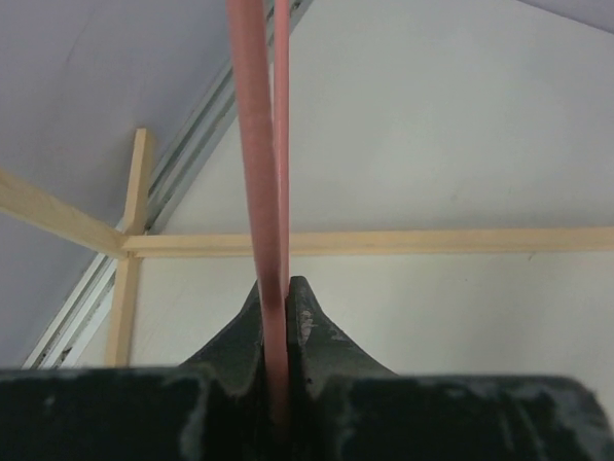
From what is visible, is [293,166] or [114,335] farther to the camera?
[293,166]

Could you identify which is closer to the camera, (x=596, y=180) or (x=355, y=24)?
(x=596, y=180)

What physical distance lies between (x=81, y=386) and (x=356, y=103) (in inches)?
18.72

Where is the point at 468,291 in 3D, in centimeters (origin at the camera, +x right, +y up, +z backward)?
(14.9, -5.7, -41.7)

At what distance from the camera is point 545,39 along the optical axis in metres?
0.471

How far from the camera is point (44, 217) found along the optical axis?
0.321 meters

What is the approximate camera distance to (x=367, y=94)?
0.480 m

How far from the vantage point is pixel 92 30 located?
370mm

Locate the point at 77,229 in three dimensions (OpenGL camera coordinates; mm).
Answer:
(-190, 0, -360)

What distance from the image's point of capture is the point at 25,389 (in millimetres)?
32

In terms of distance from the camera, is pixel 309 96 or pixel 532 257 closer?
pixel 532 257

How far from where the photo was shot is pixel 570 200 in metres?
0.427

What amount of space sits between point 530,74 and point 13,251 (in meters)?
0.544

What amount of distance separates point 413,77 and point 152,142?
0.293 meters

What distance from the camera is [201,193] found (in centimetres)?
47.5

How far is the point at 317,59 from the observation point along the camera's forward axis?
0.499 meters

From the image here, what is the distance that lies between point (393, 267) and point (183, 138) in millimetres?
282
